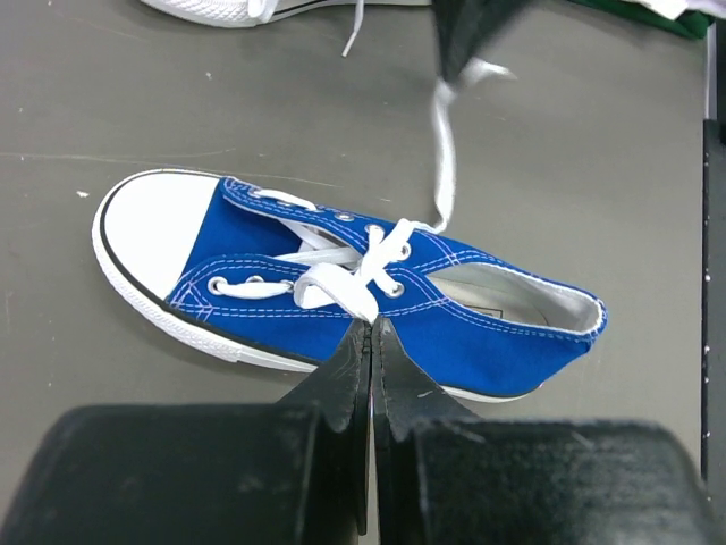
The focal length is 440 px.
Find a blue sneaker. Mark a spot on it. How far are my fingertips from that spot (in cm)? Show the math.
Where the fingertips would meet: pixel (371, 330), depth ~ 14.9 cm
Blue sneaker: pixel (258, 277), depth ~ 21.6 cm
Ahead = object depth - fingertip depth = 21.6 - 14.9 = 6.7 cm
Right of the fingertips ~ -5.5 cm
Down from the fingertips ~ -1.7 cm
Distance = sqrt(ahead**2 + right**2 + down**2) = sqrt(6.7**2 + (-5.5)**2 + (-1.7)**2) = 8.8 cm
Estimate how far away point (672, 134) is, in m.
0.362
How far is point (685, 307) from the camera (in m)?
0.308
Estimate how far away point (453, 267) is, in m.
0.228
